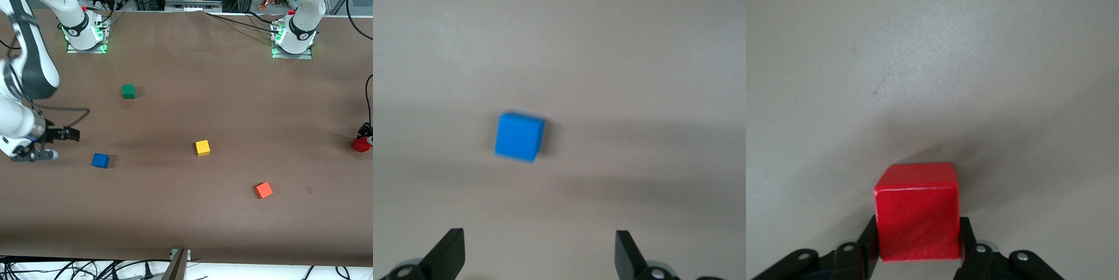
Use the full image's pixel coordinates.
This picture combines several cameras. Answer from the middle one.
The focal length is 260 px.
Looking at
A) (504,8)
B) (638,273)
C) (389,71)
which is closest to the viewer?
(638,273)

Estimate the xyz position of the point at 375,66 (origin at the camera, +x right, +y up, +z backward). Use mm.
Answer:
(-252, 100, -350)

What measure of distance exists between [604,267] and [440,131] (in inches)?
12.71

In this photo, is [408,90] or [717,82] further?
[408,90]

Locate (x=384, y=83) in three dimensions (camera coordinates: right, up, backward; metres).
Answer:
(-0.242, 0.077, -0.354)

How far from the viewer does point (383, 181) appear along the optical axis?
0.39 m

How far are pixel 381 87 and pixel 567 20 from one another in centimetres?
27.1

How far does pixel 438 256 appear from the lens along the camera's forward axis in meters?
0.12

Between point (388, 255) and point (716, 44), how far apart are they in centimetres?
57.9

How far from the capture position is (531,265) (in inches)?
16.03

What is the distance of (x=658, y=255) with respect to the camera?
38.8cm

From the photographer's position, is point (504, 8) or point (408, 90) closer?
point (504, 8)

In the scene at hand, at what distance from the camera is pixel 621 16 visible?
0.32 metres

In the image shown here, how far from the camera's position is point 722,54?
0.32 meters

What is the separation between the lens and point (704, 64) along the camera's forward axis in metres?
0.32

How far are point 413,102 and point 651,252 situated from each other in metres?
0.41

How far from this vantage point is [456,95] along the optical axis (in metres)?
0.35
